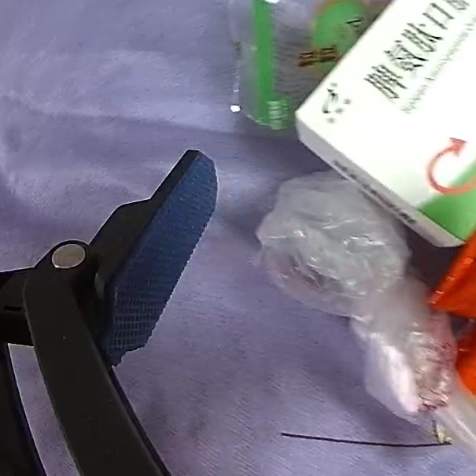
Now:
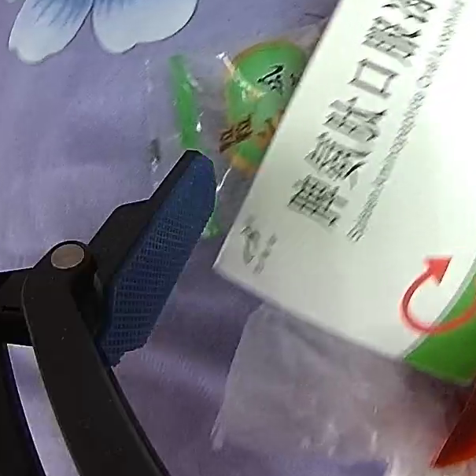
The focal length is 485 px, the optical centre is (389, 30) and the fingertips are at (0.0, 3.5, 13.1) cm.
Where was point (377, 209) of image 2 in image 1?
[425, 97]
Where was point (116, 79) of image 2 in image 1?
out of view
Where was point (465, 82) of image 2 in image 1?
out of view
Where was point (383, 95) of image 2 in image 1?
[442, 27]
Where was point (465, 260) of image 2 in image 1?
[475, 147]
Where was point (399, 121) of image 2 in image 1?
[449, 46]
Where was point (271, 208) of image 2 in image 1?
[351, 80]
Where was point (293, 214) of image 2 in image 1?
[368, 86]
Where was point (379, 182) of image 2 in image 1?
[429, 80]
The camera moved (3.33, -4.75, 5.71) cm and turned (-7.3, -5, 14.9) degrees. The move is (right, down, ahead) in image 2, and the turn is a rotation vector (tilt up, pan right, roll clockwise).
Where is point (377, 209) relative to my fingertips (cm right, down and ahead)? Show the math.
Same point in image 1: (425, 97)
Lens distortion: small
With the camera's turn undone = (425, 97) rotated by (7.3, 5, -14.9) degrees = (475, 19)
Disparity in y = 19 − 209 = -190 px
Pixels from centre = 19 − 30 = -11 px
Depth = (focal length × move down − pixels from centre × move ahead) / disparity = (485 × (-4.75) − (-11) × 5.71) / (-190) = (-2303.75 − (-62.81)) / (-190) = -2240.94 / (-190) = 11.8 cm
Right of the camera ≈ -0.3 cm
Down from the camera ≈ 4.6 cm
From the fingertips = (right, down, depth) − fingertips = (-0.3, 4.6, 11.8) − (0.0, 3.5, 13.1) = (-0.3, 1.1, -1.3) cm
Would closing now pinch that exact spot? yes
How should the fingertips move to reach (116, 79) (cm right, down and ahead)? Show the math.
Same point in image 1: out of view, so can't triangulate
Depth by eye ≈ 20.2 cm
Right of the camera ≈ -12.9 cm
Down from the camera ≈ 2.3 cm
From the fingertips = (right, down, depth) − fingertips = (-12.9, 2.3, 20.2) − (0.0, 3.5, 13.1) = (-12.9, -1.2, 7.1) cm
Would closing now pinch that exact spot? no
